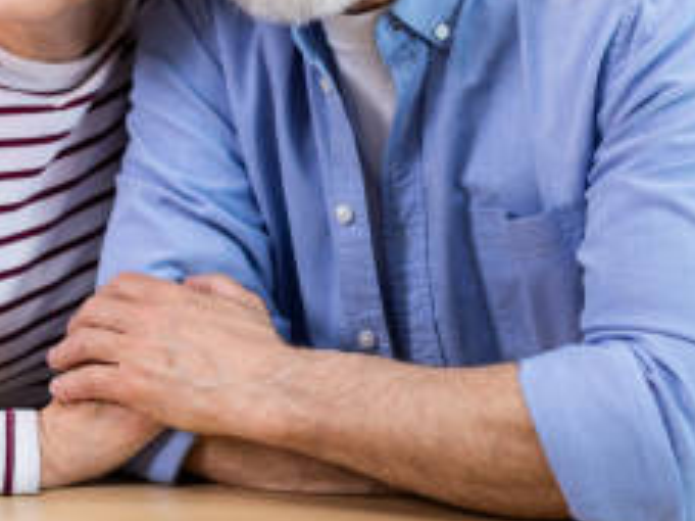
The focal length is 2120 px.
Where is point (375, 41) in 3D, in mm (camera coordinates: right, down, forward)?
(22, -174, 1687)

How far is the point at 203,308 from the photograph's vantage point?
60.4 inches

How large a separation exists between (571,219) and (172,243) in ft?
0.99

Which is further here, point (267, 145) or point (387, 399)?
point (267, 145)

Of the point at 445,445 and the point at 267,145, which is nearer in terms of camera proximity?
the point at 445,445

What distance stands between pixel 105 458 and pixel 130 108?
42cm

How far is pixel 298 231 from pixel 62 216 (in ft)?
0.70

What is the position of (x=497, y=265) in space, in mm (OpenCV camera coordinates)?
(115, 3, 1650)

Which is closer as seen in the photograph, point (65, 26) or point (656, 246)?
point (656, 246)

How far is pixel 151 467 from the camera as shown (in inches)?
59.3

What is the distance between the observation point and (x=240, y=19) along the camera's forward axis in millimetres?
1728

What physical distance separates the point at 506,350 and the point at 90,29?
17.7 inches

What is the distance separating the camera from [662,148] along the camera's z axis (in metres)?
1.50

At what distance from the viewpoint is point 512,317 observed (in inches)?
66.0

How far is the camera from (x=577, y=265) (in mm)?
1617

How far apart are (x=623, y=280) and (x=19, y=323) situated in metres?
0.57

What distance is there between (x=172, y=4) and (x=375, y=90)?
0.64 feet

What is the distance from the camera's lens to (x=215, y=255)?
1647mm

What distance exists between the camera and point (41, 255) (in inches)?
70.0

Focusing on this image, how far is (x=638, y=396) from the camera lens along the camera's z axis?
1.40m

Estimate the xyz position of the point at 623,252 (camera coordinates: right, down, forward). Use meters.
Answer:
(0.19, -0.01, 1.47)
